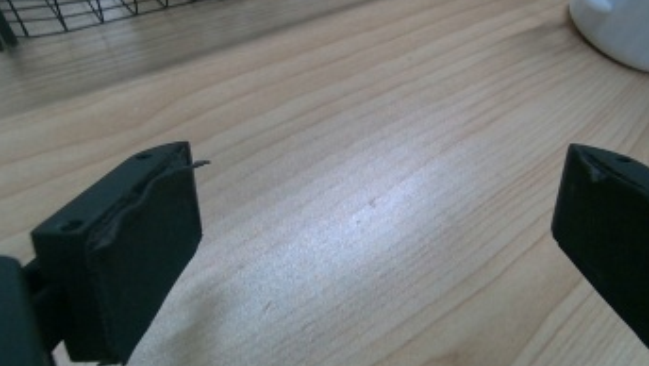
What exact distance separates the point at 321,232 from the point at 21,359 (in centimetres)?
9.5

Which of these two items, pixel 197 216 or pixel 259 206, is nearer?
pixel 197 216

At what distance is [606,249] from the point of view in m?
0.077

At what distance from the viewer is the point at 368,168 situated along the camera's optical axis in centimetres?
15.3

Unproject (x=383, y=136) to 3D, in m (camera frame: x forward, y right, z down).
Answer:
(0.162, 0.024, -0.019)

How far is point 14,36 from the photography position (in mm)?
156

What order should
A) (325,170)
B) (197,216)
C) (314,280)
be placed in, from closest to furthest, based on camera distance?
(197,216) → (314,280) → (325,170)

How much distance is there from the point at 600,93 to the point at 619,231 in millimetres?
162

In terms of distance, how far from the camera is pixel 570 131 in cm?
18.0

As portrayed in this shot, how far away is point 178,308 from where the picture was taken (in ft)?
0.389

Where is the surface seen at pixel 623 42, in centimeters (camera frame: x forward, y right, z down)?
(20.6, 16.1, -7.6)

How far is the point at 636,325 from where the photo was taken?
0.071 metres

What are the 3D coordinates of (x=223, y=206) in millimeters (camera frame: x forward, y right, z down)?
(137, -33, 8)

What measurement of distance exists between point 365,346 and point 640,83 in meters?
0.209

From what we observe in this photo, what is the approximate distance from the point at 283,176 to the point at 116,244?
0.272 ft

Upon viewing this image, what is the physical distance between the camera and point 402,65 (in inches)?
7.38

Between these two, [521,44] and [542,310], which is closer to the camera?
[542,310]

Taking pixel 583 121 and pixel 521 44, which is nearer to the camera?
pixel 583 121

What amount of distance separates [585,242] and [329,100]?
0.111 m

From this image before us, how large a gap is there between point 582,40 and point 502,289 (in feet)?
0.565

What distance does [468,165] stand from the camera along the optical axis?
0.161 meters

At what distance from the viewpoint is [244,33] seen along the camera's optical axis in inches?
7.25

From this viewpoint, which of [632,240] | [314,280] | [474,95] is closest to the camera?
[632,240]
